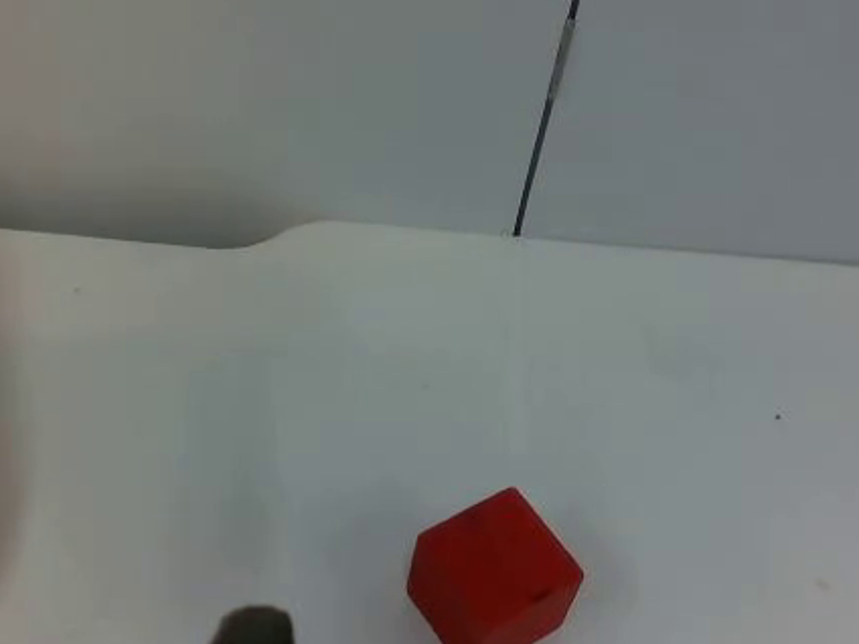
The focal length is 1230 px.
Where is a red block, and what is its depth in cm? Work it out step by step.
Pixel: (495, 582)
Opposite edges: (429, 623), (555, 534)
Apparent span = √((555 − 429)² + (623 − 534)²) = 154 px
True span ≈ 6.8 cm
Distance = focal length × true span ÷ apparent span = 1230 × 6.8 ÷ 154 = 54.3 cm
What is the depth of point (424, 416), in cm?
61.8
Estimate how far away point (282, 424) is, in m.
0.608
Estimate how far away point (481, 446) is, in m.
0.607
